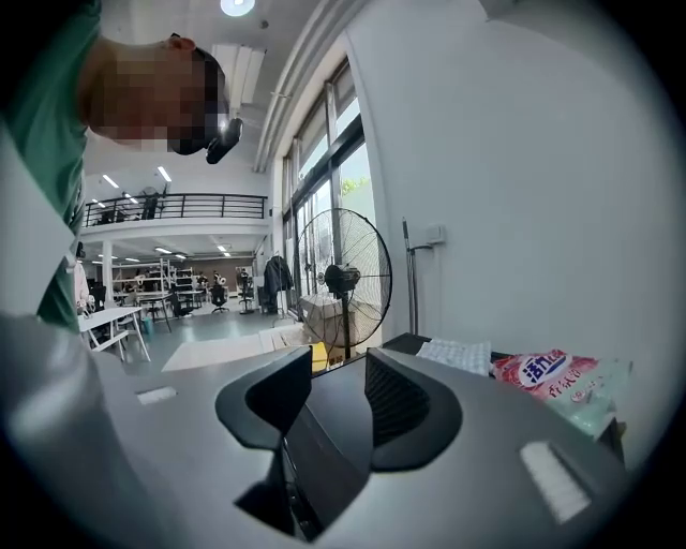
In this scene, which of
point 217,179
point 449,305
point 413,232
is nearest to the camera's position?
point 449,305

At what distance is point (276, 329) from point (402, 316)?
8.728 feet

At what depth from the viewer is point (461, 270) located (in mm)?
593

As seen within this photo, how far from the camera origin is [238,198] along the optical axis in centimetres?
426.6

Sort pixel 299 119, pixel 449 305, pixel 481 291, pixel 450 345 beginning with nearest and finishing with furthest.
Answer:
pixel 450 345 → pixel 481 291 → pixel 449 305 → pixel 299 119

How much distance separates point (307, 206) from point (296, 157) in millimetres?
1618

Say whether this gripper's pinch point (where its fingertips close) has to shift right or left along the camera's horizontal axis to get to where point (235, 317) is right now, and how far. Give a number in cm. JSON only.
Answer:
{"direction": "left", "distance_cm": 284.7}

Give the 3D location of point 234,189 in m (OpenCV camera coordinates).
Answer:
(-3.245, -2.400, 4.163)

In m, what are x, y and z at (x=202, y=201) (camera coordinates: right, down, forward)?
(-4.043, -1.948, 3.690)

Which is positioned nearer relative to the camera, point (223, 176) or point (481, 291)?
point (481, 291)

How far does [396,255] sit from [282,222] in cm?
386.1

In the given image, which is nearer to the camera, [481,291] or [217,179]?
[481,291]

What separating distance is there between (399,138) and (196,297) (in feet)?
22.966

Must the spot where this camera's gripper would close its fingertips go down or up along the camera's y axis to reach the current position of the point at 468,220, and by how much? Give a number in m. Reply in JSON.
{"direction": "up", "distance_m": 0.246}

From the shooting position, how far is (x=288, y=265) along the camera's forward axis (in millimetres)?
3775

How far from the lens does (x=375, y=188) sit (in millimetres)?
955

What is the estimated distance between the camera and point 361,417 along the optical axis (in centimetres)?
21.1

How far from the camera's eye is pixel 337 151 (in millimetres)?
1771

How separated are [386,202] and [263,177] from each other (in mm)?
5296

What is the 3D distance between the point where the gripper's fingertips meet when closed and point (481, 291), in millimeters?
709

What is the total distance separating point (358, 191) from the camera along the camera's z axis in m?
1.622

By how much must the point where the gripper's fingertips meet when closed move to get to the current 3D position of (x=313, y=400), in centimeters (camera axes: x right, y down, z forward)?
(-4.5, 20.5, 15.3)

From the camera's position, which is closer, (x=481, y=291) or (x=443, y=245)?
(x=481, y=291)

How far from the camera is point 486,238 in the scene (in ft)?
1.630

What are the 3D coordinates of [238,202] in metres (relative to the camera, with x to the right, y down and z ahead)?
(-3.103, -1.999, 4.280)

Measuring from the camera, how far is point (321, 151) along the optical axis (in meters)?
2.413

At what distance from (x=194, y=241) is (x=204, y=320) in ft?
9.244
